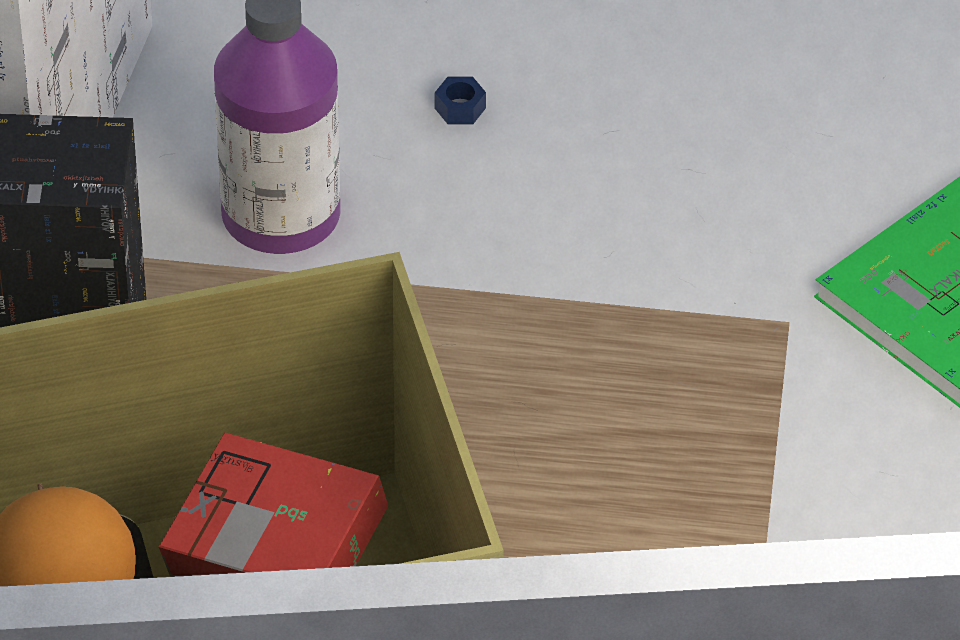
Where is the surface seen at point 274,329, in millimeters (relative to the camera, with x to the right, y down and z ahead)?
(-104, 5, 2129)

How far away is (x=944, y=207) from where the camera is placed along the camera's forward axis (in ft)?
7.736

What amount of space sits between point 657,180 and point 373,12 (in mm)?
214

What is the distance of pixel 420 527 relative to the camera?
86.16 inches

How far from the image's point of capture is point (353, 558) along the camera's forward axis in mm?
2084

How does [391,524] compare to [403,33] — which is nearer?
[391,524]

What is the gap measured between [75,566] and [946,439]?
51.3 cm

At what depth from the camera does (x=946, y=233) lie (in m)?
2.344

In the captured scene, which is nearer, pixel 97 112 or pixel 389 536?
pixel 389 536

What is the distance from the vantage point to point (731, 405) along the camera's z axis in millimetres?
2276

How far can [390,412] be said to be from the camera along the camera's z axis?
7.221 ft

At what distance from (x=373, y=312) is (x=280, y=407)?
0.256 feet

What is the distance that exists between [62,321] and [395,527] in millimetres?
234

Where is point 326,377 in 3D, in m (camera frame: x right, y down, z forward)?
(-0.079, 0.030, 2.167)

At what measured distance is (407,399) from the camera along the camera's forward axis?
2.151 m

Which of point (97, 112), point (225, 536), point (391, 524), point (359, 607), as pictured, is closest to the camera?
point (359, 607)

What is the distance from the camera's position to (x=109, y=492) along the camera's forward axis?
2188 millimetres
